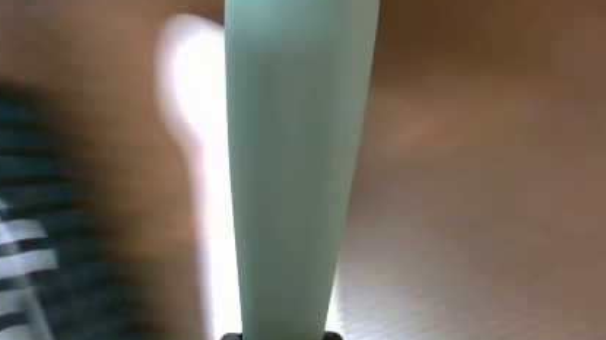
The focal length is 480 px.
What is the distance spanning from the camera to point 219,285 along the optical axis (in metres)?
0.228

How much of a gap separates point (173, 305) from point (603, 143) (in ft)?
0.678

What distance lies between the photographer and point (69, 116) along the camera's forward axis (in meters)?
0.238

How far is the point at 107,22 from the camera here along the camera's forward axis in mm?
233

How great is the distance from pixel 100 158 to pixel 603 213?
23.1 centimetres

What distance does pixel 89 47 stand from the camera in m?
0.235

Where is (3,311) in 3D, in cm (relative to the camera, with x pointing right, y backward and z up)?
(-15.5, -23.1, -7.3)

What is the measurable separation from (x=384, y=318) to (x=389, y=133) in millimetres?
84

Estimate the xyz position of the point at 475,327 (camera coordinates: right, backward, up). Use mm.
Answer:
(76, -209, -70)

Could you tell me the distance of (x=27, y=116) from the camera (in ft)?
0.792

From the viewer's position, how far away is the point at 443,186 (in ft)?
0.690

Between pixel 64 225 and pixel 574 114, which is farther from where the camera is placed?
pixel 64 225

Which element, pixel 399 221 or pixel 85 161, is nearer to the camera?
pixel 399 221

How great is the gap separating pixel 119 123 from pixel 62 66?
0.141 feet

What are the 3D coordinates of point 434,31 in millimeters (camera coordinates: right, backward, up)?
(56, -209, 59)

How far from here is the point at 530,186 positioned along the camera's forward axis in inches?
8.05

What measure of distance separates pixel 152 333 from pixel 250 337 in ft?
0.556

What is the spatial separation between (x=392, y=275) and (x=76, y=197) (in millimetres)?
163

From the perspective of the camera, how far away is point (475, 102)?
20.7 cm

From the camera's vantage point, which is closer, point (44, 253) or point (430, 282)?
point (430, 282)

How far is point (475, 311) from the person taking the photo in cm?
20.9
